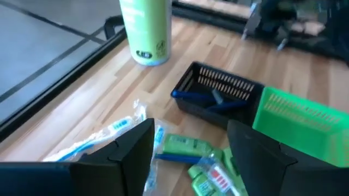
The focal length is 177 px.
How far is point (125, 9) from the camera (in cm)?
35.3
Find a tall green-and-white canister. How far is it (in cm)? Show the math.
Position in the image: (146, 30)
Endpoints: (126, 33), (171, 33)
Apparent size = 171 - 126 = 45 px
Real size ≈ 10.0 cm
Distance from the camera = focal length × real size / apparent size = 177 × 10.0 / 45 = 39.3 cm
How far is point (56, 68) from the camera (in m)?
1.70
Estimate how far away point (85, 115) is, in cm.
36.0
